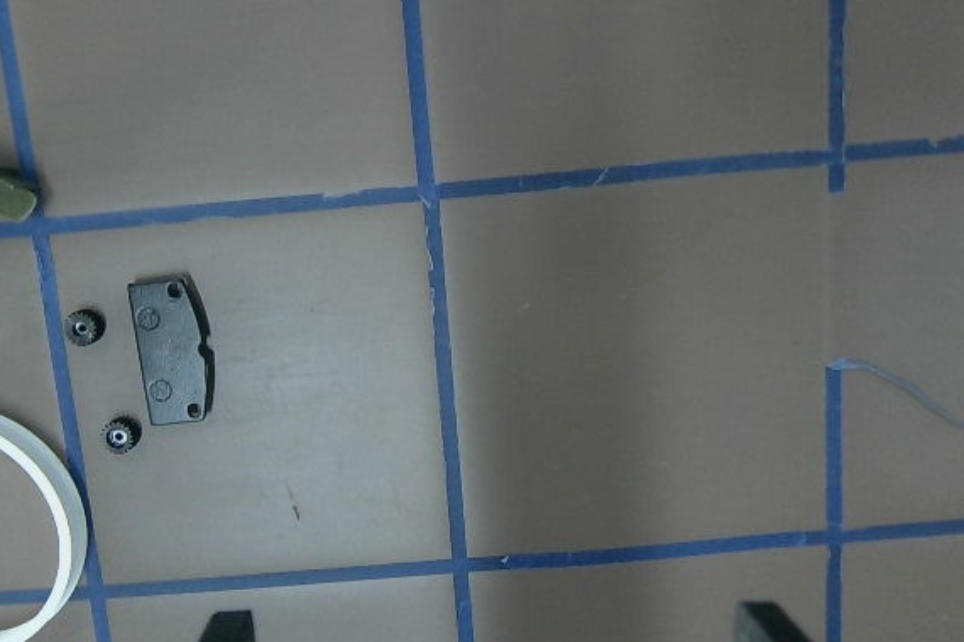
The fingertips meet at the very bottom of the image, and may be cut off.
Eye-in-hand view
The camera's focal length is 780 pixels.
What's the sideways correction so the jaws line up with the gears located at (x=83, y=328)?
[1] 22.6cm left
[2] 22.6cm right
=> 1
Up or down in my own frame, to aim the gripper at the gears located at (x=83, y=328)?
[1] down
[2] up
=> 2
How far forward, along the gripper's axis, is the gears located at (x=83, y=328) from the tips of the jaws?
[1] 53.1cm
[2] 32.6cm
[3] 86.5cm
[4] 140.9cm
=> 2
